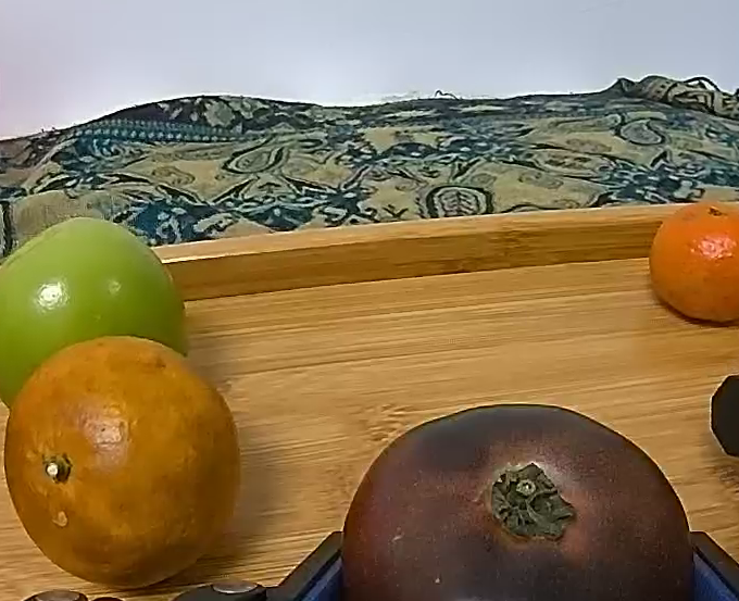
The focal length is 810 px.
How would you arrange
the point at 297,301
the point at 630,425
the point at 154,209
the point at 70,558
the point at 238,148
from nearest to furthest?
the point at 70,558 → the point at 630,425 → the point at 297,301 → the point at 154,209 → the point at 238,148

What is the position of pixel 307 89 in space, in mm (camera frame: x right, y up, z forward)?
(-52, 164, 623)

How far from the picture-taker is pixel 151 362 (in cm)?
16.7

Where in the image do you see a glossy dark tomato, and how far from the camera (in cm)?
(517,563), 11.3 cm

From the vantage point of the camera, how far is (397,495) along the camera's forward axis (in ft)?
0.422

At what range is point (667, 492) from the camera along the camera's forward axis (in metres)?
0.126

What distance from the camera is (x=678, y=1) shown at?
24.07 inches

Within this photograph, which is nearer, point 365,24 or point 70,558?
point 70,558

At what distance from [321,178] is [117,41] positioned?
0.969 feet

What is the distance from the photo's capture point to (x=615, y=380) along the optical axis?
0.751 ft

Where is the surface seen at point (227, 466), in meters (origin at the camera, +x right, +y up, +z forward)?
(-0.031, -0.034, 0.168)

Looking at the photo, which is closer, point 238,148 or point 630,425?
point 630,425

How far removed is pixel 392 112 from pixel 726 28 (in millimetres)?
323

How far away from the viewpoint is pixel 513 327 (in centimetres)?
25.4

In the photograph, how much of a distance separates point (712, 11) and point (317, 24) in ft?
1.082

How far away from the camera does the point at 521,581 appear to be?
0.112m

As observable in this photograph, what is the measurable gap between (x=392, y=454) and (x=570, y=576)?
39 millimetres

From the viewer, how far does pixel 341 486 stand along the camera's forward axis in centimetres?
20.0
